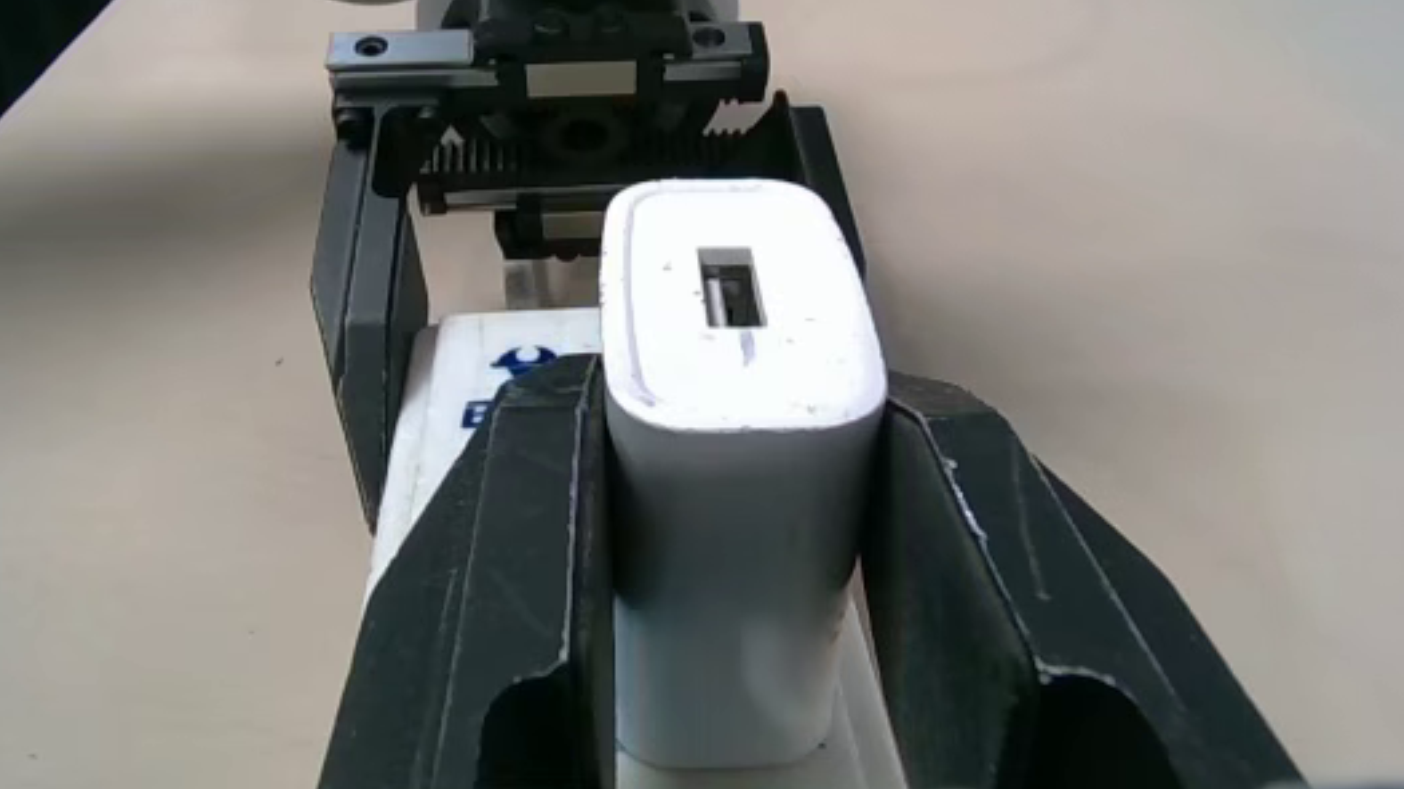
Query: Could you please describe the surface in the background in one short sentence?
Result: It is a plain, light beige surface.
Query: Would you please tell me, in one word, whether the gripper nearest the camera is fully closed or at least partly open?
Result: Open
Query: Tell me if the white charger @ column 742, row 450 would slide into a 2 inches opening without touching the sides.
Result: yes
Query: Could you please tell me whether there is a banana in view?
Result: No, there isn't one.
